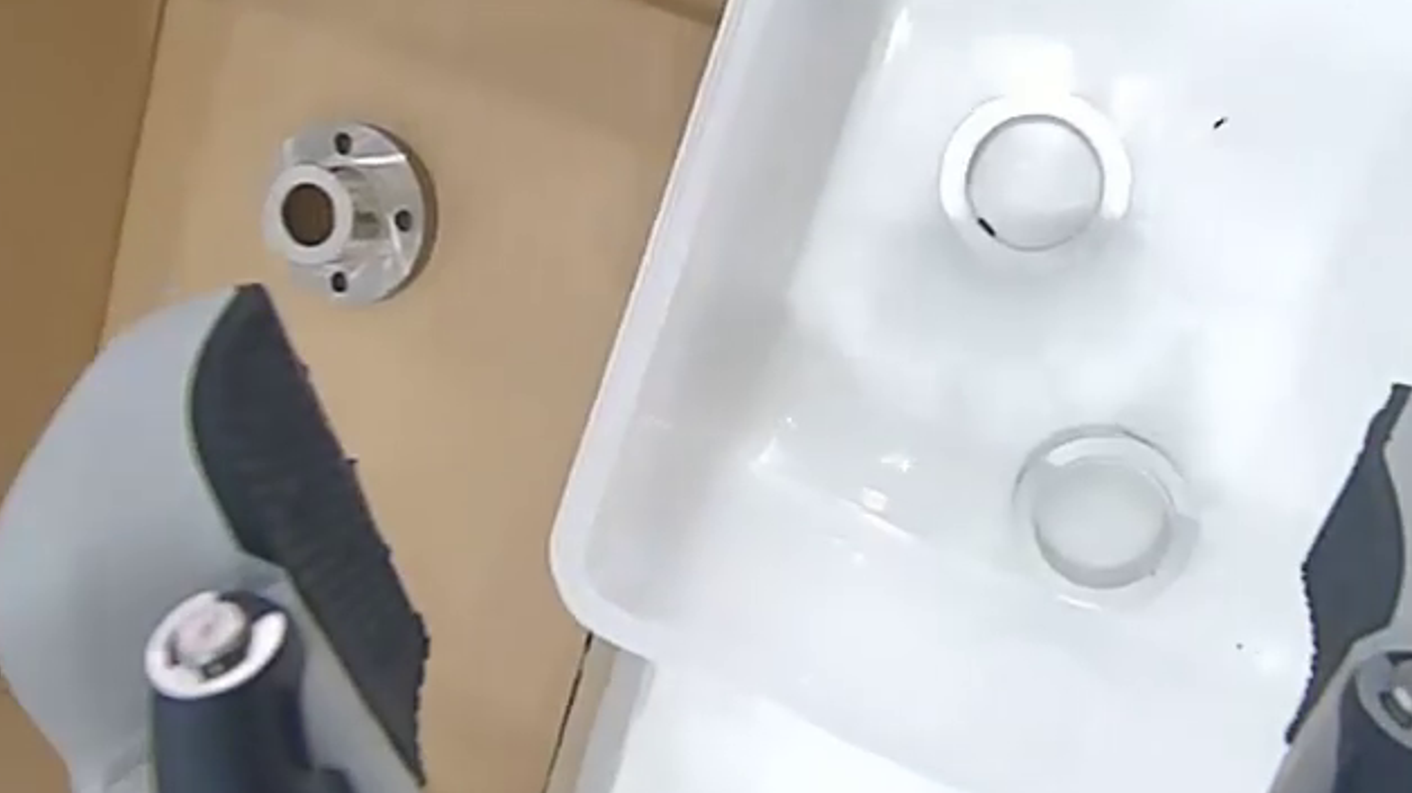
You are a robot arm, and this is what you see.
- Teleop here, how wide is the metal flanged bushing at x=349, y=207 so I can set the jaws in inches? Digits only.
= 1.9
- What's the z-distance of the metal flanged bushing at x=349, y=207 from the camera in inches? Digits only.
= 12.3
